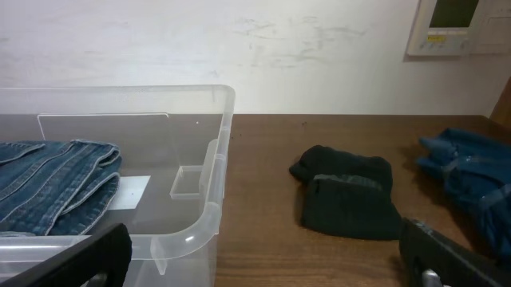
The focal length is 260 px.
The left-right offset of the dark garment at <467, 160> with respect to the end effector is 12 inches to the right.
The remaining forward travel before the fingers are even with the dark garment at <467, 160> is 9 inches.
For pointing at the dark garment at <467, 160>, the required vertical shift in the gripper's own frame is down.
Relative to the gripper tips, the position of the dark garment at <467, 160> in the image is higher.
